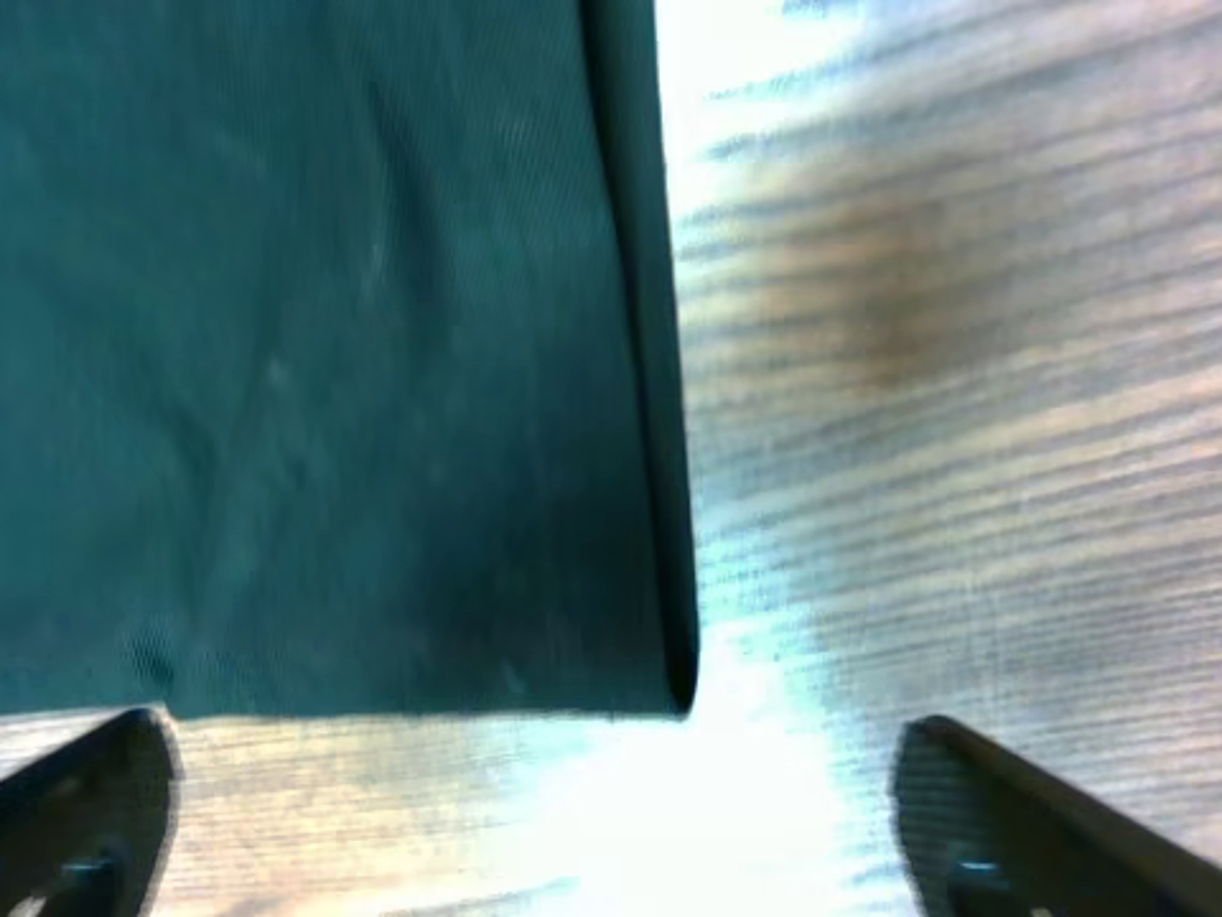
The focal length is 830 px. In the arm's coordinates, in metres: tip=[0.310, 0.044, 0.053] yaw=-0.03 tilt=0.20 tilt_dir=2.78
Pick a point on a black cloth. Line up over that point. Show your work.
Black cloth: at (192, 421)
Spot straight below the gripper: (599, 528)
Gap right in the image ≈ -0.081 m
Gap up in the image ≈ 0.015 m
Image right, in the arm's axes = (cos(yaw), sin(yaw)) = (cos(-0.03), sin(-0.03)) = (1.000, -0.030)
Image up, in the arm's axes = (-sin(yaw), cos(yaw)) = (0.030, 1.000)
Move = gap right · image right + gap up · image up = -0.081 · (1.000, -0.030) + 0.015 · (0.030, 1.000) = (-0.081, 0.017) m
New position = tip + move = (0.310, 0.044) + (-0.081, 0.017) = (0.229, 0.061) m
Length of the move = √((-0.081)² + 0.017²) = 0.083 m
Lined up already (within 0.02 m)? 0.083 ≥ 0.02, so no
